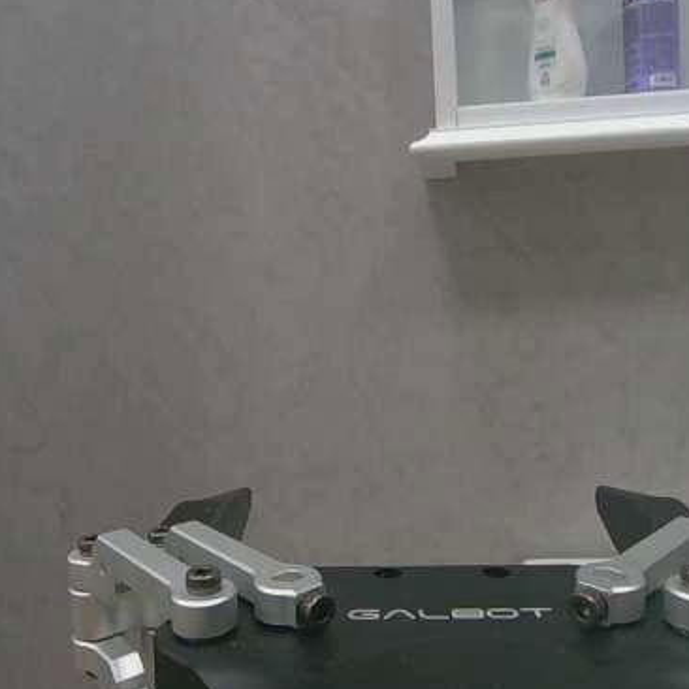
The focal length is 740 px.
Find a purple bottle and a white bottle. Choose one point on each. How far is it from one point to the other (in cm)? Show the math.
Purple bottle: pixel (648, 23), depth ≈ 59.3 cm
White bottle: pixel (552, 12), depth ≈ 58.3 cm
Gap in the image plane ≈ 8.0 cm
Depth gap = 59.3 - 58.3 = 1.0 cm
Total distance = √(gap in the image plane² + depth gap²) = √(8.0² + 1.0²) = 8.1 cm
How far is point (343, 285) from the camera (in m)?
0.708
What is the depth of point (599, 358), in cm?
68.2
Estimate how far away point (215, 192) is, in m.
0.718
